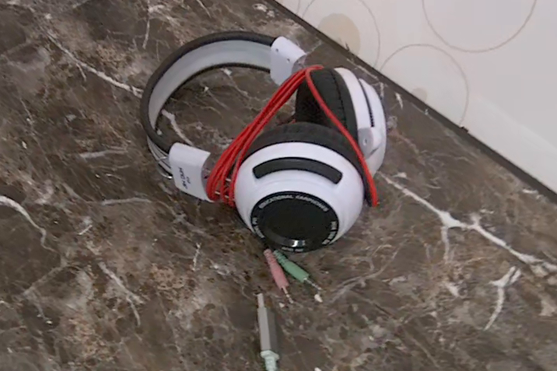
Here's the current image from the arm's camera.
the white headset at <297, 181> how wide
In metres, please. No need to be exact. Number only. 0.12
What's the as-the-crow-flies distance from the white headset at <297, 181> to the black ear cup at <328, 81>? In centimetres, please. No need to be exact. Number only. 9
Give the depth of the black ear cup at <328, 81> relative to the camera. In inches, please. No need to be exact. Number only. 16
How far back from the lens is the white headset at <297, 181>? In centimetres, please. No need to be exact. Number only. 36
